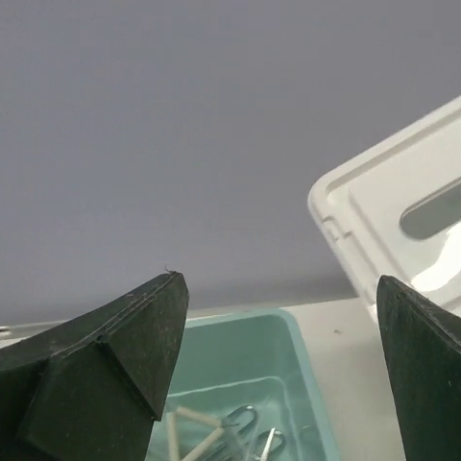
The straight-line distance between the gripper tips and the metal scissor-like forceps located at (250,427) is 42.9 centimeters.
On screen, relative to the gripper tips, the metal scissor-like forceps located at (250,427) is lower.
